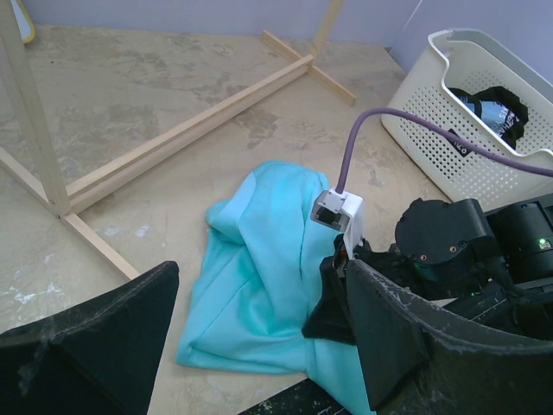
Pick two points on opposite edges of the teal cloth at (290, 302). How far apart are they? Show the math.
Actual span ≈ 28.6 cm
Edge pixels: (275, 373), (318, 173)
Span in the image = √((318 - 275)² + (373 - 173)²) = 205 px
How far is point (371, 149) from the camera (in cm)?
70.0
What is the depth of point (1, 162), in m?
0.414
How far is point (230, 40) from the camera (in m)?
0.752
